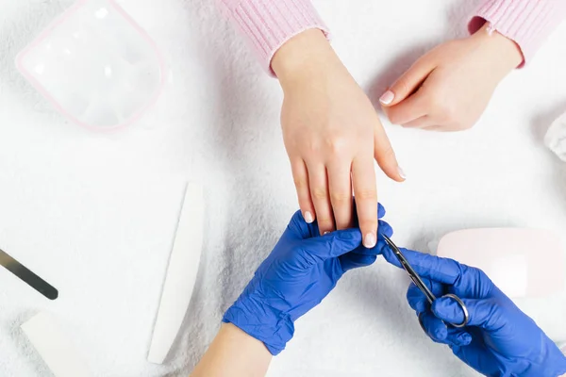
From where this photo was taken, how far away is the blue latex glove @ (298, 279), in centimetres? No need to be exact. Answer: 74
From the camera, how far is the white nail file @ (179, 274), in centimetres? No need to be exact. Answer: 80
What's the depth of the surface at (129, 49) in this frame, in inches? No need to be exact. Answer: 32
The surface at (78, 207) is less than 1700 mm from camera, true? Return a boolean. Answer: true
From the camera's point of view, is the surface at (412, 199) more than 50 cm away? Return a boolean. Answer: true
